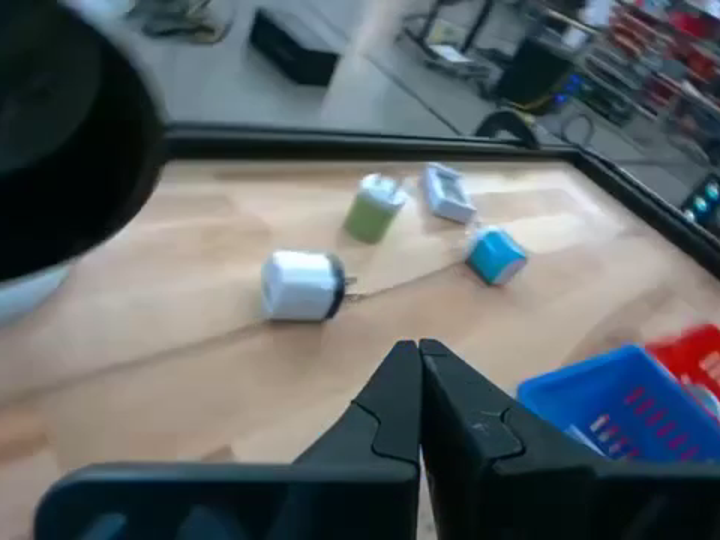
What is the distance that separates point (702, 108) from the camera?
14.195ft

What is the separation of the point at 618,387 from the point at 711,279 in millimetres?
427

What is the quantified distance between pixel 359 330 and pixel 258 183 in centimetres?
13.1

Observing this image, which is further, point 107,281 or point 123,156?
point 107,281

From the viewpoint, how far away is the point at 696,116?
437.4 cm

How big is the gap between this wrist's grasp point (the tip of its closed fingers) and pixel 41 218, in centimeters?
13.0

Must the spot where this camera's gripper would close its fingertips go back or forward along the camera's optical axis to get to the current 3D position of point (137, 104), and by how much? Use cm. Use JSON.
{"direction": "forward", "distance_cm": 2.2}

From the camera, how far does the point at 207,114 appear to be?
2057mm

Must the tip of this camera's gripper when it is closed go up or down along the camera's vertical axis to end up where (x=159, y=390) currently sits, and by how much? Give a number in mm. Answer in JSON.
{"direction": "down", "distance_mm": 27}

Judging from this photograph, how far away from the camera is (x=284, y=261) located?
23.3cm

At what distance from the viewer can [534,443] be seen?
0.061 m

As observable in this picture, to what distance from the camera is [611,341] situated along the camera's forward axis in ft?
1.196

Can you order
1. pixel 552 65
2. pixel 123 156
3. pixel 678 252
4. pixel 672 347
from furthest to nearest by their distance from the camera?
1. pixel 552 65
2. pixel 678 252
3. pixel 672 347
4. pixel 123 156

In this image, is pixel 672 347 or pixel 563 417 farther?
pixel 672 347

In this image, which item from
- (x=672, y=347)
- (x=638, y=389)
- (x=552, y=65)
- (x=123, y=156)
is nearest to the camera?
(x=123, y=156)

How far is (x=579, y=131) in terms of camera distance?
4269mm

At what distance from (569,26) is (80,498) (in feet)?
18.068

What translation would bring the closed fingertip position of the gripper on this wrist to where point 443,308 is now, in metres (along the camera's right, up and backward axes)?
(0.040, -0.004, -0.199)

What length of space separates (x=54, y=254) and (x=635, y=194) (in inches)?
27.21

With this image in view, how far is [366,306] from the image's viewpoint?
11.02 inches

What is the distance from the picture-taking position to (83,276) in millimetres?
217

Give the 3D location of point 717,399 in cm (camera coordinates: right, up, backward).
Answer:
(23.8, -8.6, -31.2)

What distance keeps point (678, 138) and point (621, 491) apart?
5.535 metres

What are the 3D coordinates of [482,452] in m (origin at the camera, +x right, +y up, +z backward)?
(0.015, -0.023, -0.061)

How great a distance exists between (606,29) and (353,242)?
5.250 metres

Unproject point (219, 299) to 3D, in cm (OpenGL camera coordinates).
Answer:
(-6.8, -1.4, -23.9)
